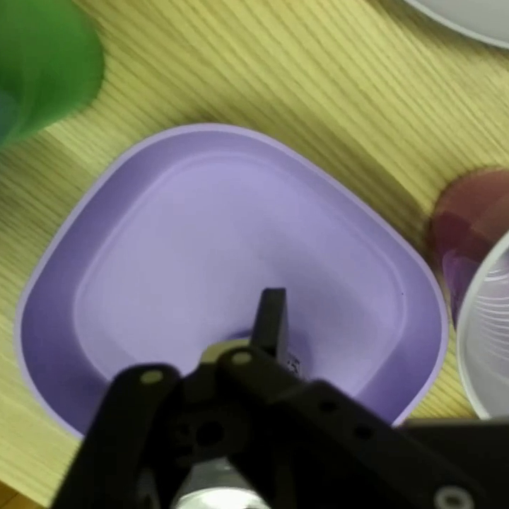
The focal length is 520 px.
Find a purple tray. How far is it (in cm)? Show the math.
Location: (211, 220)
Edge pixels: (29, 282), (428, 269)
Apparent span = sqrt((428 - 29)^2 + (282 - 269)^2) = 399 px
Physical span ≈ 18.1 cm
Depth = focal length * physical span / apparent span = 520 * 18.1 / 399 = 23.6 cm
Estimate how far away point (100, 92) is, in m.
0.239
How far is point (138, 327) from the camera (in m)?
0.273
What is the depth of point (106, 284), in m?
0.266
